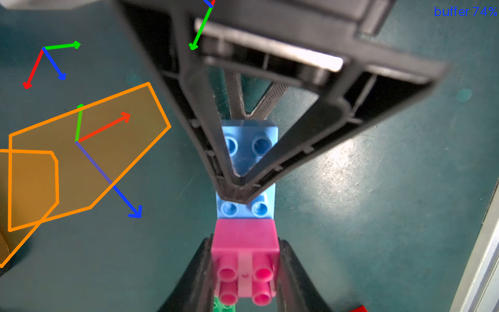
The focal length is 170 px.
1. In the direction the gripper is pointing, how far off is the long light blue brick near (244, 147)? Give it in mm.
18 mm in the pointing direction.
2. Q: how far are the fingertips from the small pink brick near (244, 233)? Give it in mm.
My estimate: 16 mm.
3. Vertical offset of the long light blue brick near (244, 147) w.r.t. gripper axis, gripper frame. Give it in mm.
A correction of 50 mm up.
